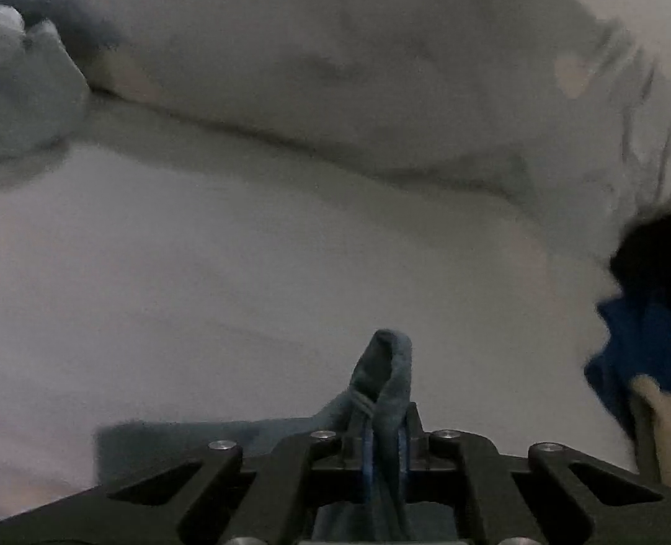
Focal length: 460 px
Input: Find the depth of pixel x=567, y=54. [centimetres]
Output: I'd say 53 centimetres.
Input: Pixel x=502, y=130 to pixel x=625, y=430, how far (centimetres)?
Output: I'd say 39 centimetres.
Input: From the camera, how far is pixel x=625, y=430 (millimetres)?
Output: I'd say 402 millimetres.
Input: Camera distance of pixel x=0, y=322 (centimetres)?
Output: The depth is 24 centimetres.
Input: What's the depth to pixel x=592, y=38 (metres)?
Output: About 0.54 metres.
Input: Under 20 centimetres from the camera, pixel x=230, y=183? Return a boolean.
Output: False
